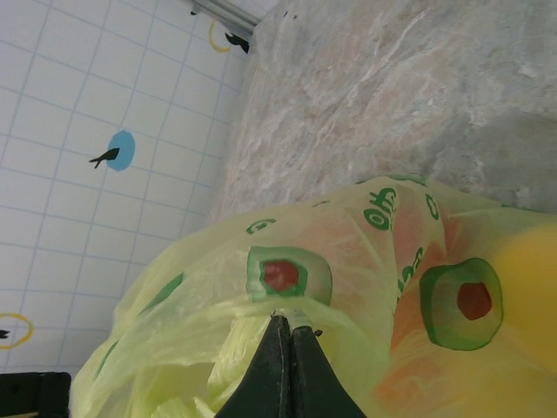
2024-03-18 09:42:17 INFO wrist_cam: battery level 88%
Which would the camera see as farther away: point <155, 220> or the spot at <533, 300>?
Point <155, 220>.
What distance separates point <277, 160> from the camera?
Approximately 511 millimetres.
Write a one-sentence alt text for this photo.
A translucent pale green bag with green and red printing lies on a mottled grey surface near a white tiled wall, with a dark gripper in front.
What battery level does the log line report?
88%
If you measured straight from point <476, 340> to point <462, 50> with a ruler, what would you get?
Approximately 224 millimetres.
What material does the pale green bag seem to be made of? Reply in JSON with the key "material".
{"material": "plastic"}
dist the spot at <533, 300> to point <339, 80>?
Approximately 321 millimetres.
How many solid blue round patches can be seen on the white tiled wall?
Just one
